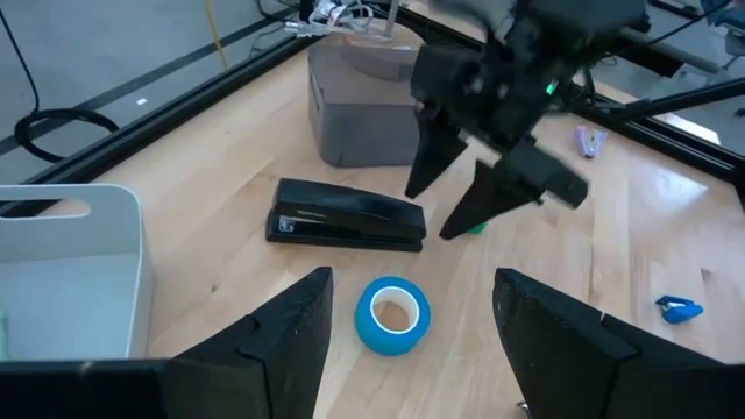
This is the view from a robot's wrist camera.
longest extent of the black stapler (millimeters): 144
the black stapler range from camera (millimeters): 344
